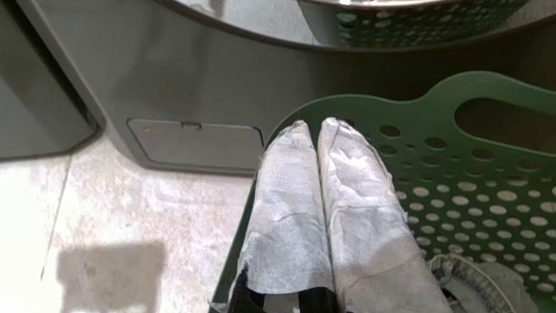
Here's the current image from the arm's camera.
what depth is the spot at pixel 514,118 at about 18.1 in
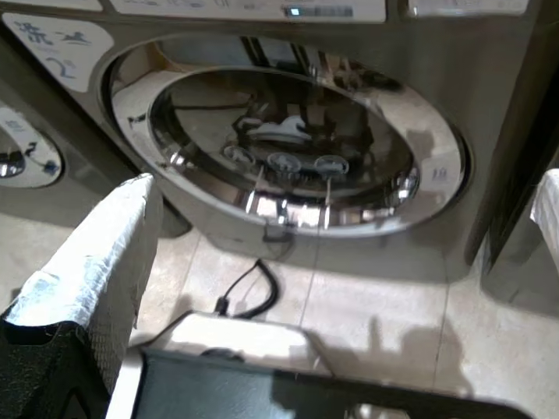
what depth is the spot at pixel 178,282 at about 53.2 in
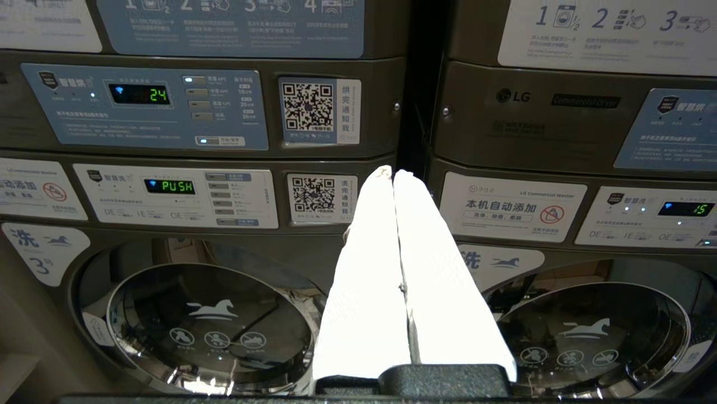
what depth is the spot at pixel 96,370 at about 34.9 in
